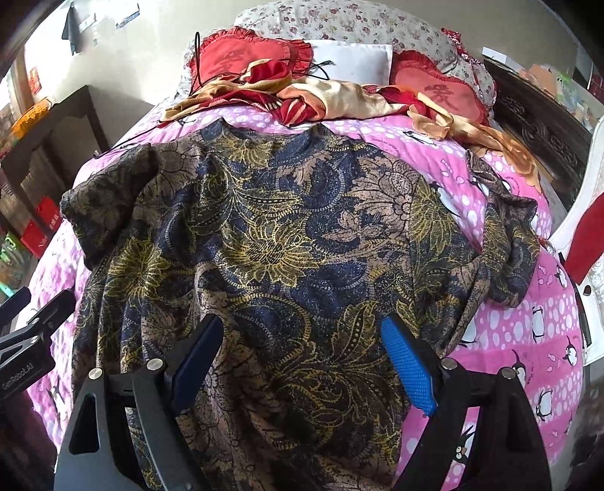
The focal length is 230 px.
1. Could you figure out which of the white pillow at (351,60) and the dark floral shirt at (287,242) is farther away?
the white pillow
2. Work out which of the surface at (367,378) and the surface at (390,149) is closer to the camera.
the surface at (367,378)
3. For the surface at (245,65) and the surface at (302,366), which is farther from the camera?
the surface at (245,65)
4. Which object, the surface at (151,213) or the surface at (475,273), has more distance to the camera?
the surface at (151,213)
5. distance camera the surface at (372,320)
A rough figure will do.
185mm
